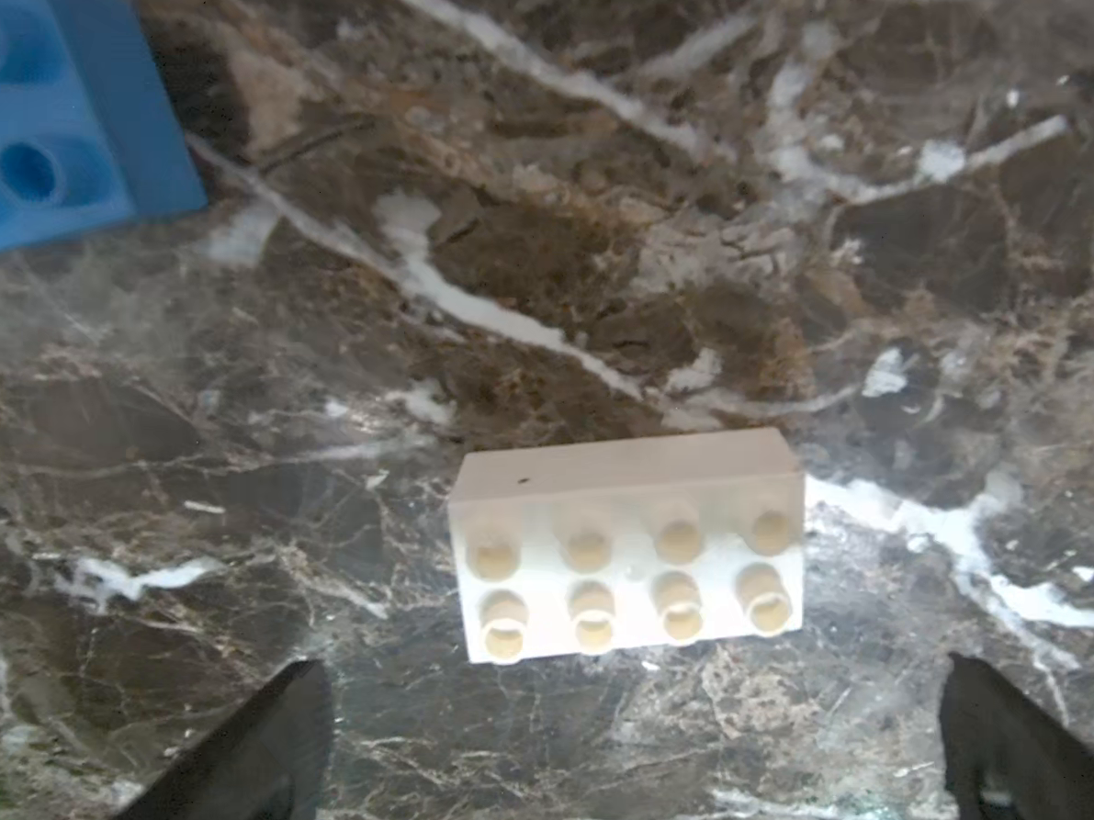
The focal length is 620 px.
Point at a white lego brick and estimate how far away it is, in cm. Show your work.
Position in the image: (613, 542)
Opposite edges: (455, 561), (801, 530)
Size in pixels = sqrt((801 - 455)^2 + (561 - 530)^2) = 347 px
True size ≈ 6.2 cm
Depth = focal length * true size / size in pixels = 620 * 6.2 / 347 = 11.1 cm
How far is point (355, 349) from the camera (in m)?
0.117
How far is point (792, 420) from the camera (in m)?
0.128
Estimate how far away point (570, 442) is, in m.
0.125
